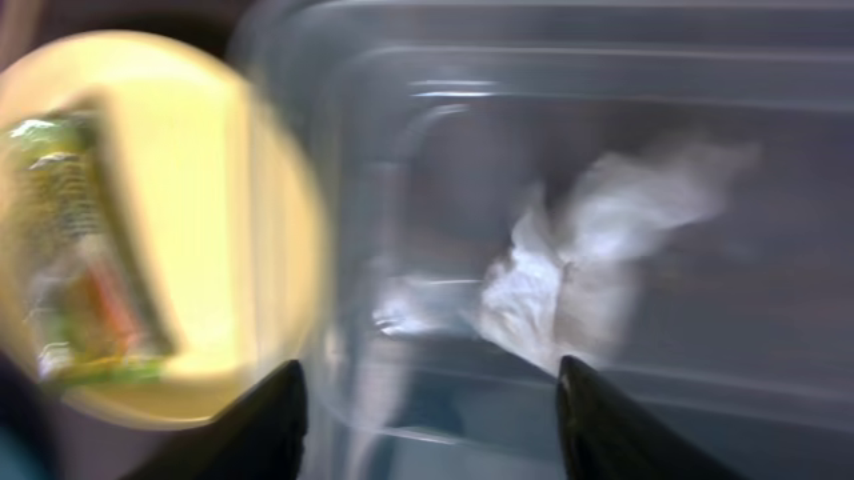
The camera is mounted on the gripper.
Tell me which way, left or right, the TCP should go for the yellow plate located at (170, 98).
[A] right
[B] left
B
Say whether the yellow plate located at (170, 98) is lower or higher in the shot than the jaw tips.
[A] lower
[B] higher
B
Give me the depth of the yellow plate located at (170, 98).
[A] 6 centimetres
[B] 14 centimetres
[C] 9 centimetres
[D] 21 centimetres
D
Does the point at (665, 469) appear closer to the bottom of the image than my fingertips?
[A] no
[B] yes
B
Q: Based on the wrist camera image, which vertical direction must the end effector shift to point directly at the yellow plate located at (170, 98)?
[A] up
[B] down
A
